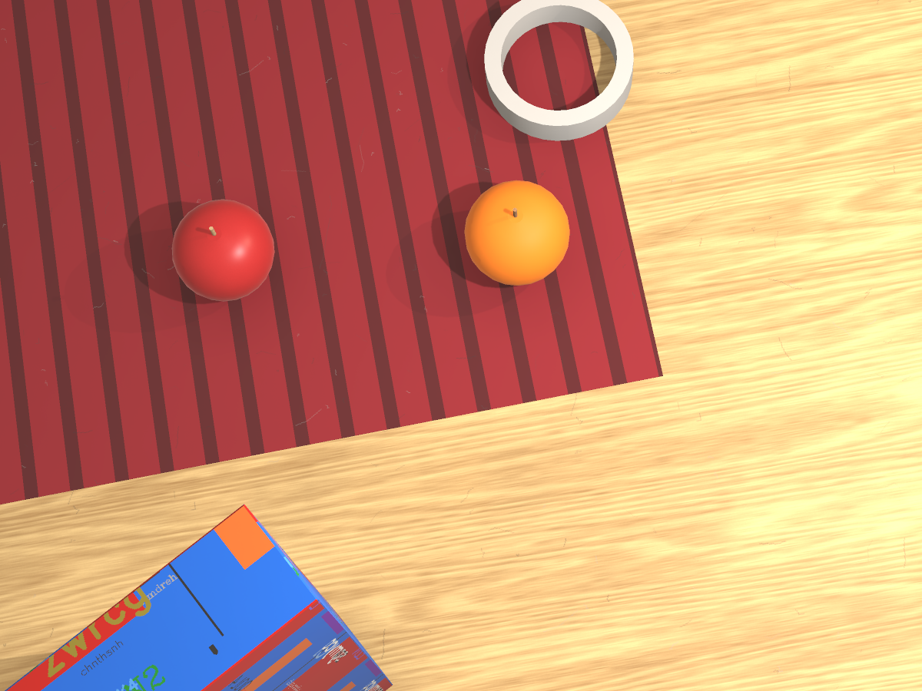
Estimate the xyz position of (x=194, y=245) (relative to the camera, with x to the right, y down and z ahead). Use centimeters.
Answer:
(-16.6, -6.2, 112.6)

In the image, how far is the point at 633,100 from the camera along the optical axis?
1199 millimetres

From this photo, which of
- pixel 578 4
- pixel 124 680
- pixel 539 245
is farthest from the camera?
pixel 578 4

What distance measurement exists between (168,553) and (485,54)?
38.3 centimetres

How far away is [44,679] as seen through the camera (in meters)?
0.781

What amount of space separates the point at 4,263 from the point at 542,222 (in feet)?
1.183

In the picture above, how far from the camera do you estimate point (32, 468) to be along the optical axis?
115.0 centimetres

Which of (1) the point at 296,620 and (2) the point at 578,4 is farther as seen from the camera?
(2) the point at 578,4

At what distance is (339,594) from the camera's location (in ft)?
3.657

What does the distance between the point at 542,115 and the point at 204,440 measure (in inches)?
11.87

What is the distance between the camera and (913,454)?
1118mm

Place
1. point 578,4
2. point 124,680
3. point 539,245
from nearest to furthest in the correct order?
point 124,680
point 539,245
point 578,4

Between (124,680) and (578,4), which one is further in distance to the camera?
(578,4)

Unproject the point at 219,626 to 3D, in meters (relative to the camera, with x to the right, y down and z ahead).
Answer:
(-0.105, 0.121, 0.783)

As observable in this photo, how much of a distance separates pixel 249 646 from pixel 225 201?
1.410 ft

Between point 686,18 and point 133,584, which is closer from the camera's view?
point 133,584

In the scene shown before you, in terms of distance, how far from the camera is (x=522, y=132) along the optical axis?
1197mm

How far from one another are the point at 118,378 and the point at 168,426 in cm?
4.7

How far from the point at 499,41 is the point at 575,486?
0.299 metres

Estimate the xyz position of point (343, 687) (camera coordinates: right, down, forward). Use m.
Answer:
(-0.065, 0.187, 0.991)

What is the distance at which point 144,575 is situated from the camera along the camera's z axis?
1.126m

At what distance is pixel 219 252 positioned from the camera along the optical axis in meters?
1.123

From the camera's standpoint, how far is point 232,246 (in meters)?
1.124
